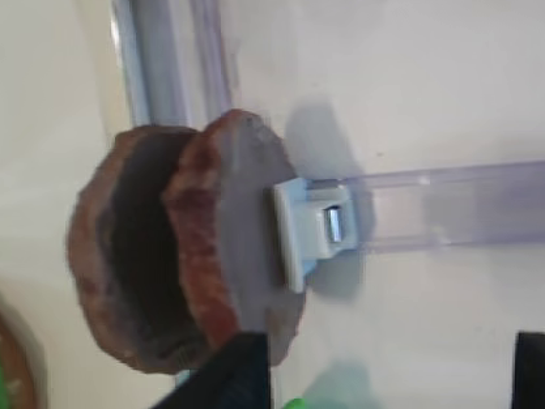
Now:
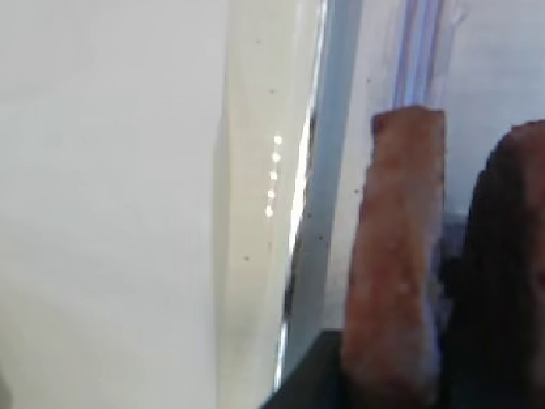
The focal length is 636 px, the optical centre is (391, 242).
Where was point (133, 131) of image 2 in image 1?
[66, 170]
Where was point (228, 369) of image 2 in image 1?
hidden
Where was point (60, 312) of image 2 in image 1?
[55, 290]
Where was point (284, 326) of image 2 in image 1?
hidden
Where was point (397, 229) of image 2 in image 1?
[99, 192]
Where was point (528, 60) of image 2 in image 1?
[287, 63]
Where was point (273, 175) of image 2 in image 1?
hidden
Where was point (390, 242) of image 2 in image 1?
[95, 199]
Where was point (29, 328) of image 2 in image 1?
[41, 303]
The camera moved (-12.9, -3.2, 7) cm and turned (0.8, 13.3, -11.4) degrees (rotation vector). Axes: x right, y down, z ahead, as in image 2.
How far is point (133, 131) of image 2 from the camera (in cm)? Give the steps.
Match in image 1: (66, 170)
Lens distortion: small
With the camera's turn undone = (66, 170) rotated by (-0.8, -13.3, 11.4) degrees = (-122, 79)
Parallax in x = -122 - 133 = -255 px
Pixels from centre = -122 - 391 = -513 px
Depth = (focal length * move right - pixels from centre * move ahead) / parallax = (636 * (-12.9) - (-513) * 7) / (-255) = (-8204.4 - (-3591)) / (-255) = -4613.4 / (-255) = 18.1 cm
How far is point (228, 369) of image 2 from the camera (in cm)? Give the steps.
Match in image 1: hidden, so can't triangulate
Depth ~ 19.6 cm
